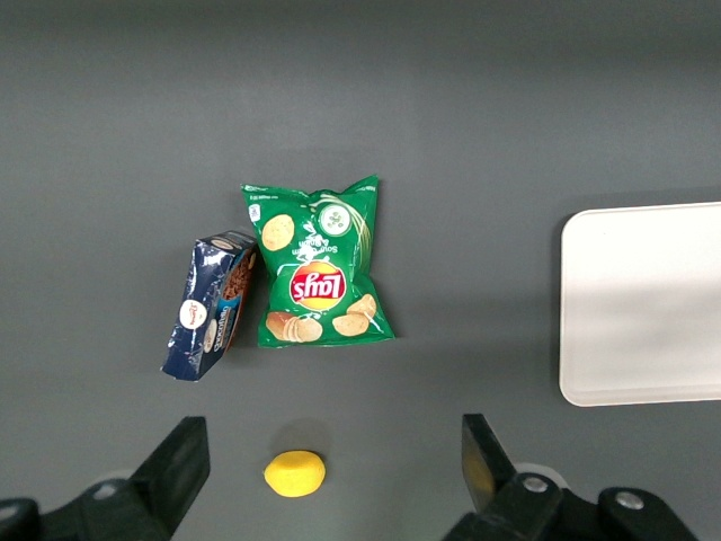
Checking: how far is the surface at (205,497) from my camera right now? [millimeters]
636 millimeters from the camera.

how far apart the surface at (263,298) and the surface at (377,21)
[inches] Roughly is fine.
My estimate is 14 inches.

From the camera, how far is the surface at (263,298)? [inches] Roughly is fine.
I'd say 22 inches.

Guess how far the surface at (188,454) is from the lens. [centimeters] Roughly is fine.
13 centimeters.

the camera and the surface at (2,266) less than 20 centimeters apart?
nope

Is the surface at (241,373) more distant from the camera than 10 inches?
yep

